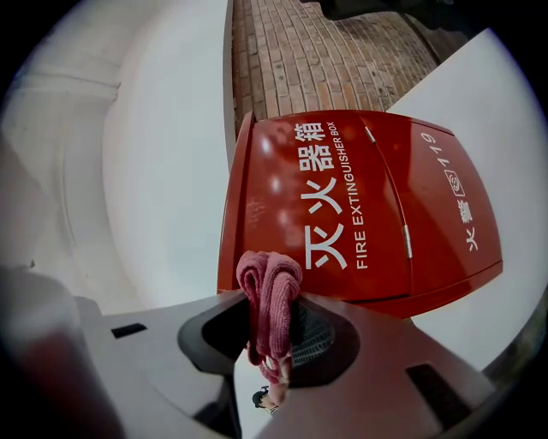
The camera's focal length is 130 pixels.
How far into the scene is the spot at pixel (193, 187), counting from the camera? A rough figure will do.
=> Approximately 20 in.
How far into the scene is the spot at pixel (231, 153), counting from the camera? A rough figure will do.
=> Approximately 18 in.
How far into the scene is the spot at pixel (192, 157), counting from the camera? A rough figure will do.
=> Approximately 18 in.
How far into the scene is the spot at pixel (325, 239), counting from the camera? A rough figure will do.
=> Approximately 5 in.
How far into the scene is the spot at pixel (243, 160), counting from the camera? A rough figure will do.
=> Approximately 7 in.
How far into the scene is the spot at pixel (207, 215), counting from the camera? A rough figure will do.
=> Approximately 21 in.
